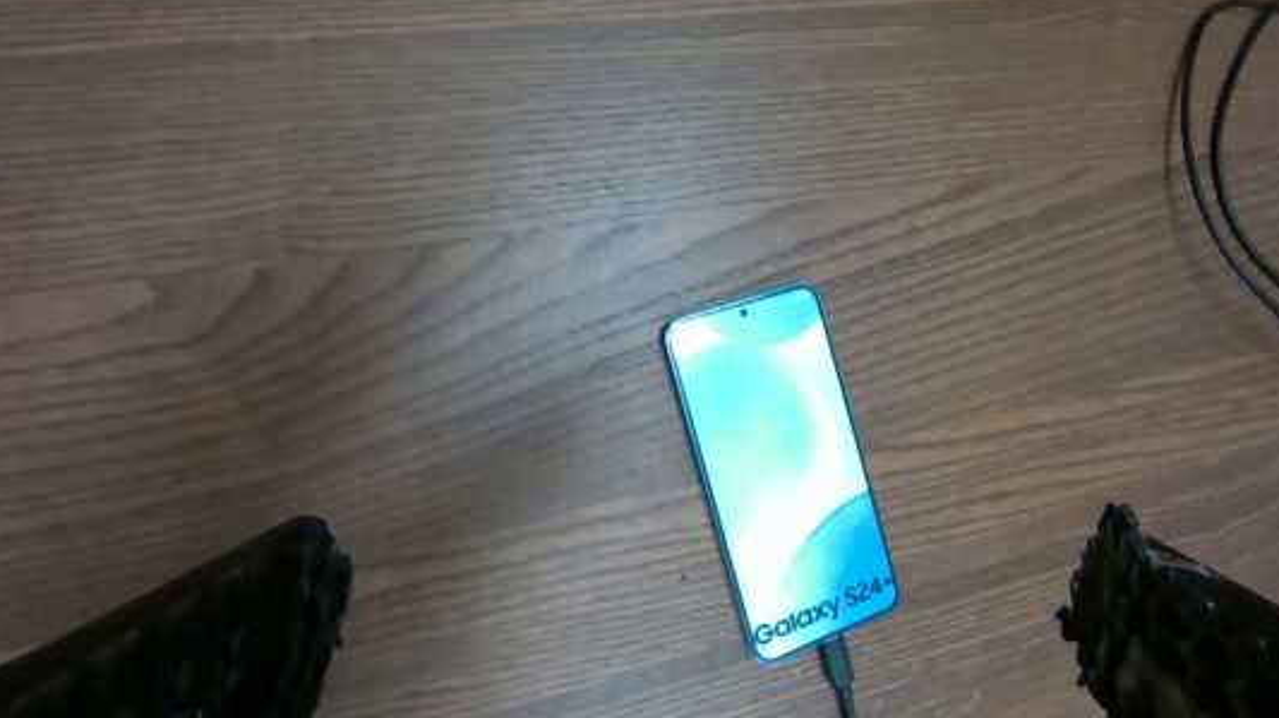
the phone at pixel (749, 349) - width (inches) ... 3.0
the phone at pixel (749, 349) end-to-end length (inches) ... 6.2
